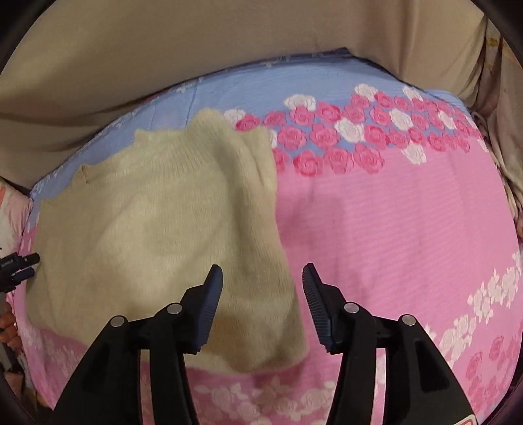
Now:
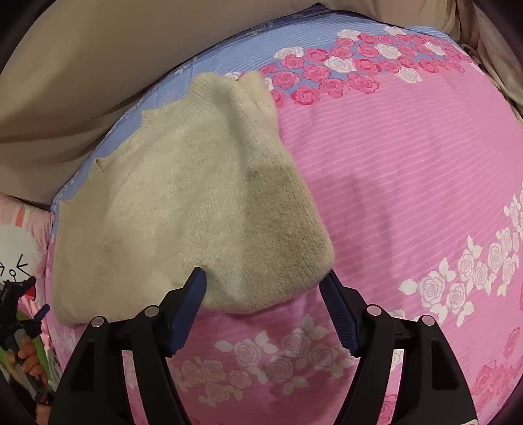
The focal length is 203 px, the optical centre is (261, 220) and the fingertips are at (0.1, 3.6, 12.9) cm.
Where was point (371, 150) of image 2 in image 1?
[360, 242]
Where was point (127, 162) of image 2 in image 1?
[115, 185]
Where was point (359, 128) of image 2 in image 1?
[354, 216]
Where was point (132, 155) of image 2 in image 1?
[121, 179]
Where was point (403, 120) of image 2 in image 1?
[397, 209]
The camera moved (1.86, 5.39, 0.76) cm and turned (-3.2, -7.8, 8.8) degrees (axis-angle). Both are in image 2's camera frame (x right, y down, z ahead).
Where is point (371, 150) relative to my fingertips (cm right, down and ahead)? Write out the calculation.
In image 1: (360, 242)
Lens distortion: too large to triangulate
Depth ≈ 14.5 cm
Right of the camera ≈ 9.2 cm
Down from the camera ≈ -5.8 cm
From the fingertips = (right, down, depth) - fingertips = (9.2, -5.8, 14.5) - (0.1, 3.6, 12.9) = (9.1, -9.4, 1.6) cm
Between the fingers? no
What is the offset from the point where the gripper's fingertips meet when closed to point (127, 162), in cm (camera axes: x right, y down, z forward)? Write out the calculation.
In image 1: (115, 185)
Lens distortion: too large to triangulate
Depth ≈ 23.9 cm
Right of the camera ≈ -19.5 cm
Down from the camera ≈ -8.3 cm
From the fingertips = (right, down, depth) - fingertips = (-19.5, -8.3, 23.9) - (0.1, 3.6, 12.9) = (-19.6, -11.9, 11.0) cm
Between the fingers? no
